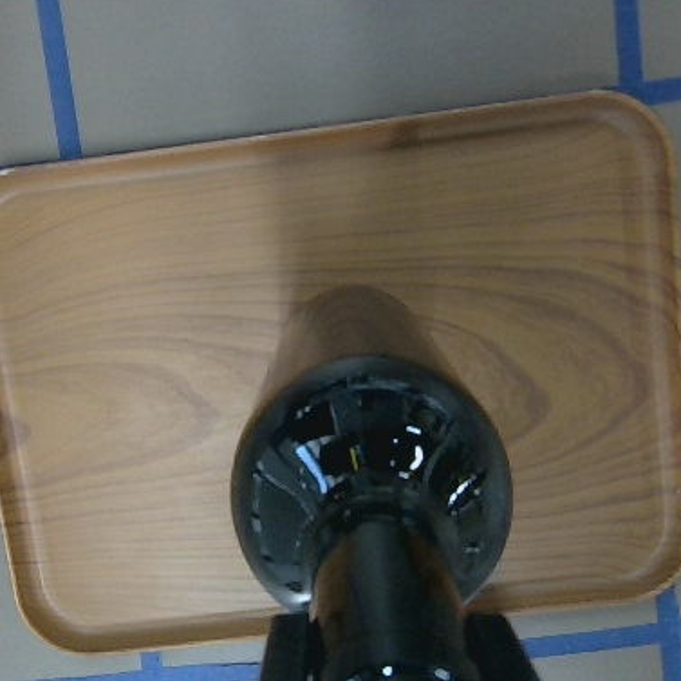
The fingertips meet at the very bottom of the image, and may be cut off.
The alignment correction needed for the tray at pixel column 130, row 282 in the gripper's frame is 9.8 cm left and 7.2 cm up.
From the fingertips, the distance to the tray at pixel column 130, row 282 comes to 25.1 cm.
